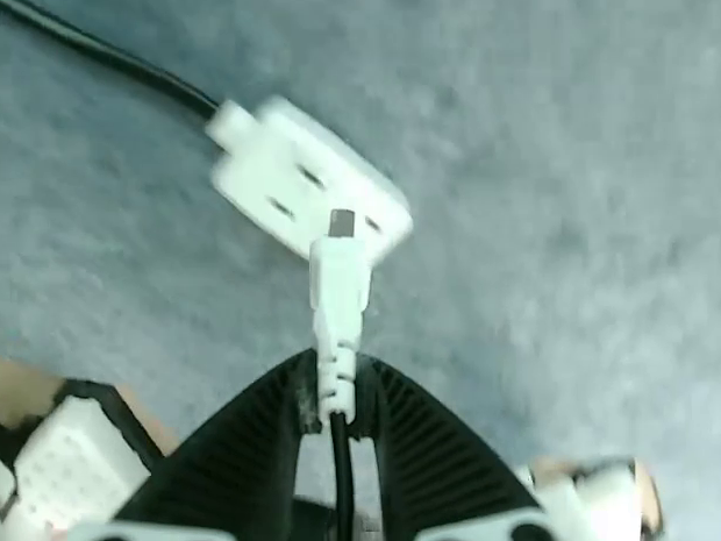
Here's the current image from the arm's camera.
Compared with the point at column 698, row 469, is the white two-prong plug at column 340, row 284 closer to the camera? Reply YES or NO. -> YES.
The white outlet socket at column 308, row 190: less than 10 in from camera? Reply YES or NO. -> YES.
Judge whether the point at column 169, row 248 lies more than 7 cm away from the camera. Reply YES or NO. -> YES.
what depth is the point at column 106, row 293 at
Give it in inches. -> Roughly 6.7 in from the viewpoint.
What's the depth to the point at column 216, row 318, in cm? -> I'd say 17.8 cm.
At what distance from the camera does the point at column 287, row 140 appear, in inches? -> That's 5.2 in.
